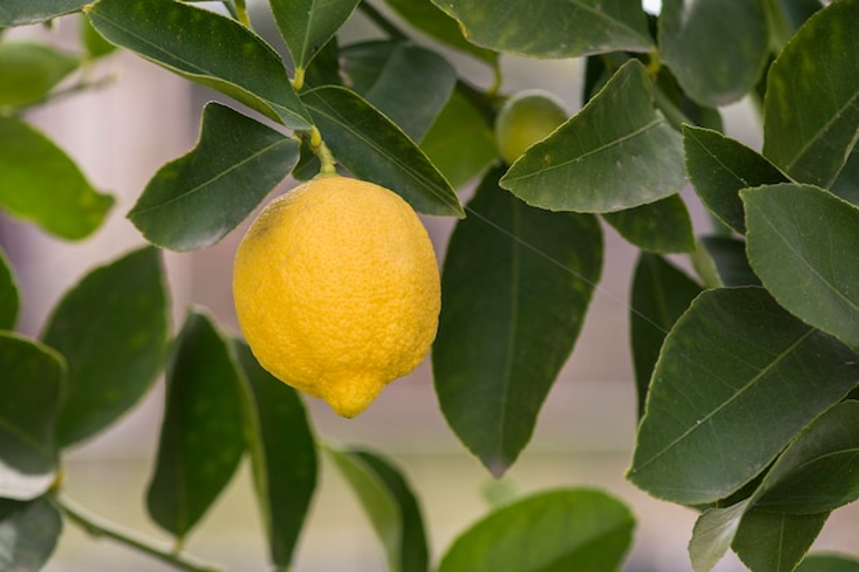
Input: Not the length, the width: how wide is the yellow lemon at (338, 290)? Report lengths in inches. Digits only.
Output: 2.5
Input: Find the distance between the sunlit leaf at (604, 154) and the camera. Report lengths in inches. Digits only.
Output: 23.6
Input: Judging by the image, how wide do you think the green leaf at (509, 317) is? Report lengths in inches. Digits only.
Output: 2.1
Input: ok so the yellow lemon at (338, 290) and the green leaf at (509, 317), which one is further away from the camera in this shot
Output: green leaf
